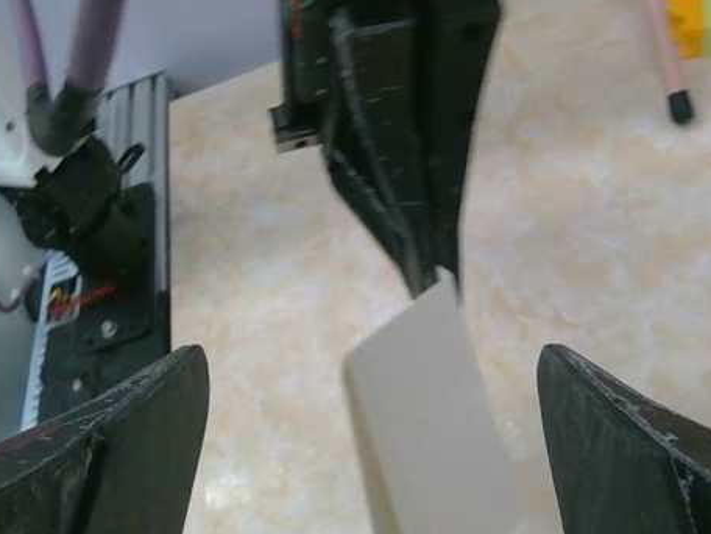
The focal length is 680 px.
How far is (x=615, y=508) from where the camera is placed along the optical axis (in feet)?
0.33

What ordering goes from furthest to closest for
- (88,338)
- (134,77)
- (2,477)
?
(134,77)
(88,338)
(2,477)

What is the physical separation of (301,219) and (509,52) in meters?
0.28

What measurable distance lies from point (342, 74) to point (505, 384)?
313 millimetres

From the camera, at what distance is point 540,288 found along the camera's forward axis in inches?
19.84

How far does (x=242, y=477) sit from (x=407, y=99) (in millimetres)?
354

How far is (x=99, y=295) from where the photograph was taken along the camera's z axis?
2.063 ft

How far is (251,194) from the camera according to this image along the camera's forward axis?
26.30 inches

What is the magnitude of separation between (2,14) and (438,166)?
28.67 inches

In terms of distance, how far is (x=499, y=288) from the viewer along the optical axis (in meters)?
0.52

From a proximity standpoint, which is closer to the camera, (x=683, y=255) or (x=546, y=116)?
(x=683, y=255)

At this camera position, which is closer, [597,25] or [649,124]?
[649,124]

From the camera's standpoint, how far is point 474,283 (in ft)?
1.72

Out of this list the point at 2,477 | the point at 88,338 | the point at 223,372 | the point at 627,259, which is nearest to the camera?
the point at 2,477

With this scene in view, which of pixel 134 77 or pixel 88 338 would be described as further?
pixel 134 77

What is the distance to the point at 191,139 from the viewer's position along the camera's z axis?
0.76m

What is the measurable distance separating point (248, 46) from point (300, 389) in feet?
1.66

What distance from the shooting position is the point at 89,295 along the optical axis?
24.82 inches

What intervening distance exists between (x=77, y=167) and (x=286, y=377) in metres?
0.24

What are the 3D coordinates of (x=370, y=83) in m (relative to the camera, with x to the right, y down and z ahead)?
(0.005, -0.055, 0.203)

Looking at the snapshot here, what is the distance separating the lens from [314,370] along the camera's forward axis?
52.1cm

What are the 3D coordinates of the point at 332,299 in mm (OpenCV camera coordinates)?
(-18, 26, 557)

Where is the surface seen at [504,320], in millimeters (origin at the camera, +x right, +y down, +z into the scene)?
(111, 40, 496)
